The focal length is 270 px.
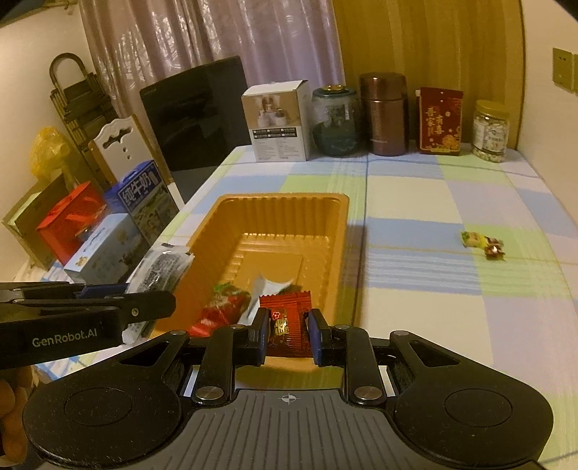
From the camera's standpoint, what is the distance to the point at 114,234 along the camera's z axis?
737mm

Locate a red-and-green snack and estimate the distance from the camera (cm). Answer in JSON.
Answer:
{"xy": [224, 307], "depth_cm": 31.4}

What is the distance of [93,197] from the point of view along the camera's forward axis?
95.5 cm

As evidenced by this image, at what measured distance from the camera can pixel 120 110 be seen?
1.659 meters

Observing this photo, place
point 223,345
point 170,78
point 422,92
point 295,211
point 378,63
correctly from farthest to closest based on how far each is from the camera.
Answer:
point 170,78 > point 378,63 > point 422,92 > point 295,211 > point 223,345

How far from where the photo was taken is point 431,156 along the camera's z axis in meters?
0.554

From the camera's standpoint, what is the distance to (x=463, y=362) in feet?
0.203

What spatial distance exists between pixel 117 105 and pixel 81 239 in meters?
1.462

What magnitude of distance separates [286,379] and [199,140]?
0.864 metres

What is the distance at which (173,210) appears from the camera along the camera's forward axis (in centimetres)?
101.8

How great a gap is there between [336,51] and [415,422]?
1.561 metres

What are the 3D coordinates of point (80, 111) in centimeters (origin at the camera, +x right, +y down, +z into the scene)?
(-157.5, -104.9, 138.0)

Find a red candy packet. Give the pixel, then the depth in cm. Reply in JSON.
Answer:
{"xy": [287, 321], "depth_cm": 14.0}

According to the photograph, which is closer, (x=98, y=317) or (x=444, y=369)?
(x=444, y=369)

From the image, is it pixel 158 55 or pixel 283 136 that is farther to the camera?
pixel 158 55

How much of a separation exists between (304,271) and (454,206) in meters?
0.300

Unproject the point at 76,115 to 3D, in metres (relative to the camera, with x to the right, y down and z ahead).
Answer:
(-1.581, -1.009, 1.350)

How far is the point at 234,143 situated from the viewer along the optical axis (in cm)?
89.3

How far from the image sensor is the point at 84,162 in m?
1.483
